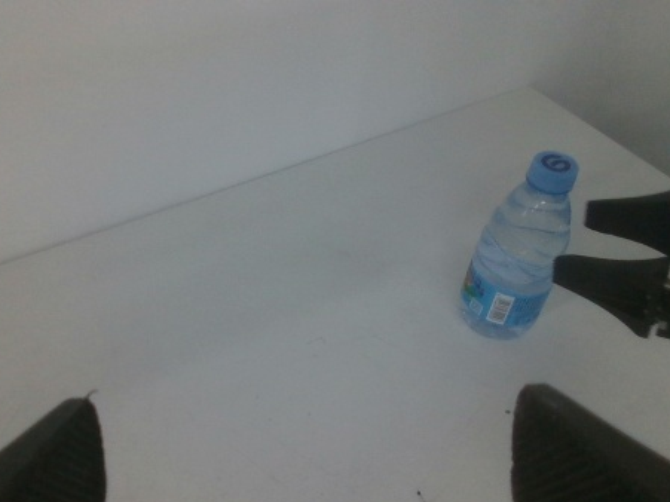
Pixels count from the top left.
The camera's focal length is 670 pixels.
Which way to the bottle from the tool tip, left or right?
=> right
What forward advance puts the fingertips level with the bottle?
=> 35.4 cm
